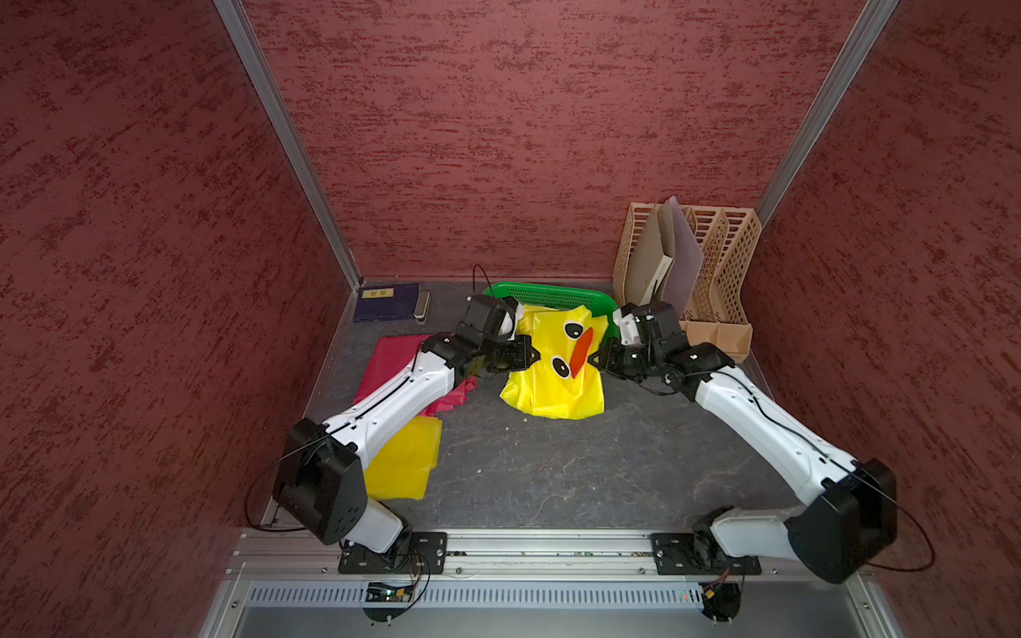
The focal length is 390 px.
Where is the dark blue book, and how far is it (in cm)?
(395, 302), 115.1 cm
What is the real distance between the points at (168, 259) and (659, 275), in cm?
92.6
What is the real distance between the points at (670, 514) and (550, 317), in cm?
49.1
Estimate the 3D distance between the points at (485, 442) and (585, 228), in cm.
64.9
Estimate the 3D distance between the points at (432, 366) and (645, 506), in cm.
58.0
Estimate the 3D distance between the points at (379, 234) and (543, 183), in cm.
50.8
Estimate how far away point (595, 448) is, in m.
0.894
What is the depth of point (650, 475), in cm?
85.1
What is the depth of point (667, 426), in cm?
92.6
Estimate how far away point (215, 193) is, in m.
0.704
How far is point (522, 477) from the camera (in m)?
0.853
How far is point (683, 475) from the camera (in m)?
0.855
